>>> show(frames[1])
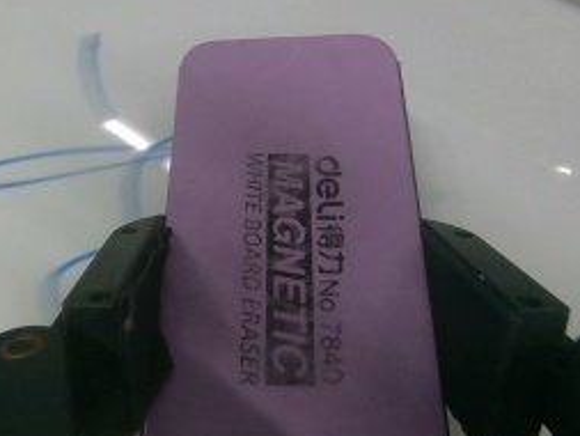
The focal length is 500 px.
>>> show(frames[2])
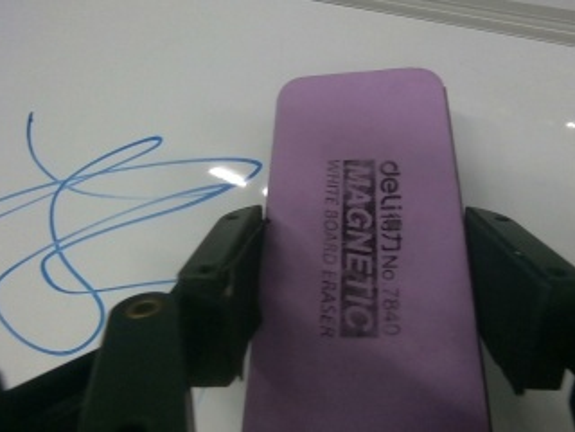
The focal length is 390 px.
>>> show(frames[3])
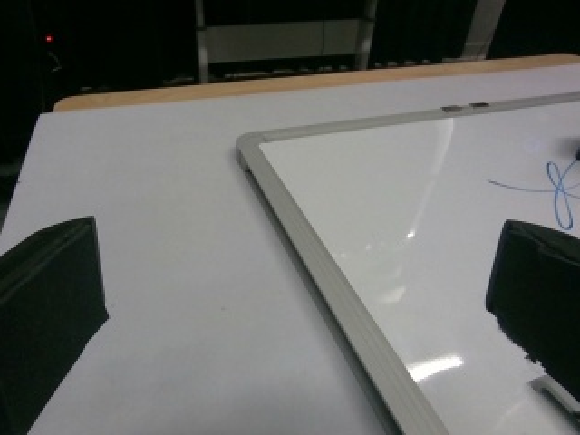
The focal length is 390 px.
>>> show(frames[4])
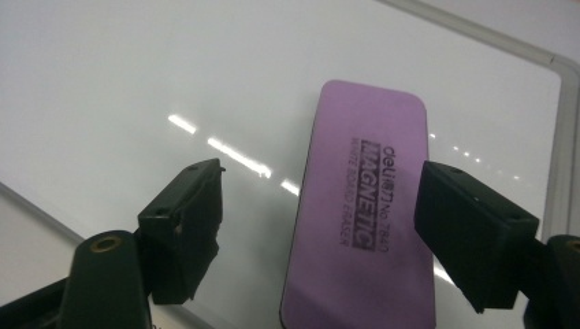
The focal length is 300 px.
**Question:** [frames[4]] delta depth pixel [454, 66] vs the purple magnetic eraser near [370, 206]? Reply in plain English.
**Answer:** About 78 mm further away.

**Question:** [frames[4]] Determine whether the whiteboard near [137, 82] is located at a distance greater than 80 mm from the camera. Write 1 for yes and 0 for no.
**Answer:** 1

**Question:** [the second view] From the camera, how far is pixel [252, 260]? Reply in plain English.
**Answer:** I'd say 81 mm.

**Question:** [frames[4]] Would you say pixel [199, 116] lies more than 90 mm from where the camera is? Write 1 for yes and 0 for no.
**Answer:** 1

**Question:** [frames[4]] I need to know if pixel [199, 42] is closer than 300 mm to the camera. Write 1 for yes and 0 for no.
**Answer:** 1

